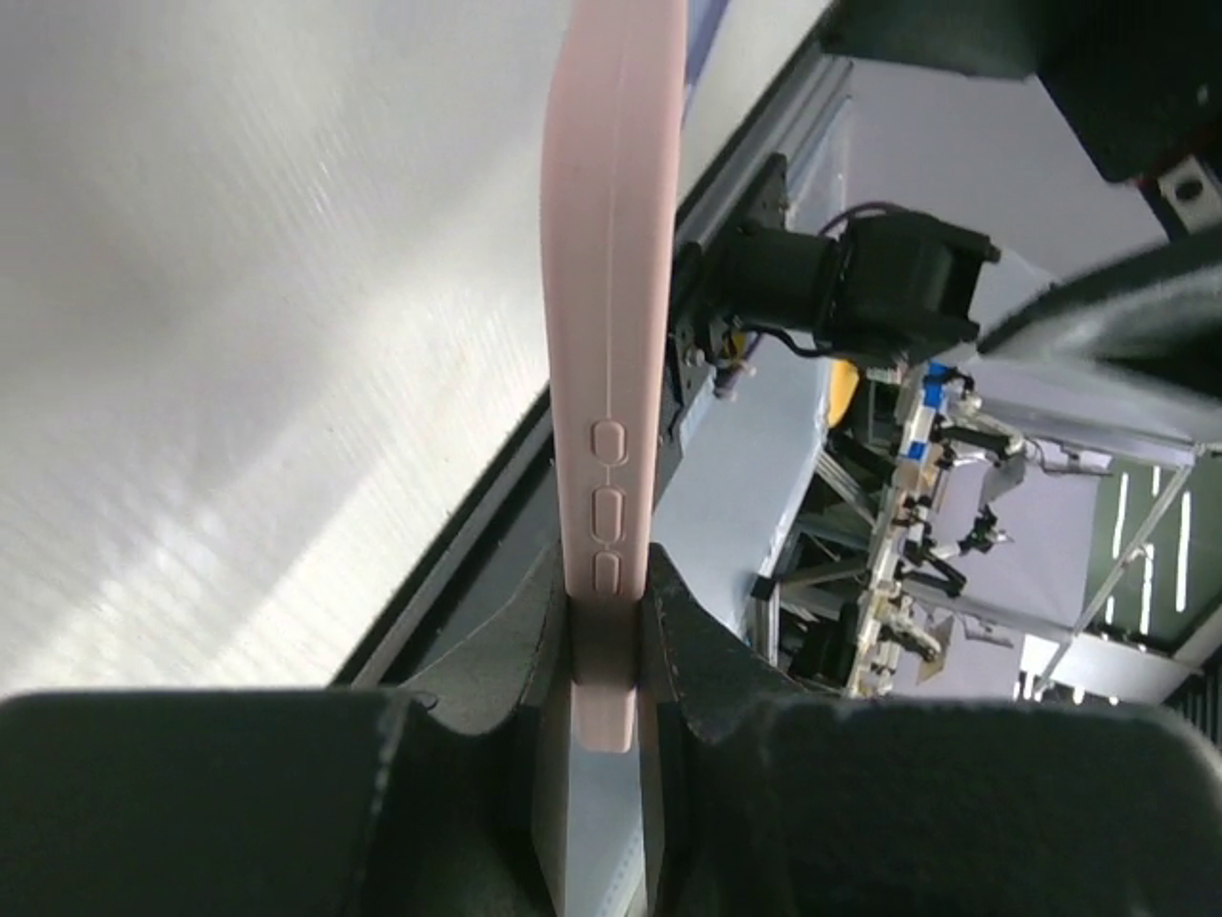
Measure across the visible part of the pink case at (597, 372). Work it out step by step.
Actual size ≈ 1.1 cm
Edge pixels: (549, 369), (662, 376)
Size in the image = √((662 - 549)² + (376 - 369)²) = 113 px
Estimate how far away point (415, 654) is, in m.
0.30
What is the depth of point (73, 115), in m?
0.14
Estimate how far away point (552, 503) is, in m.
0.36
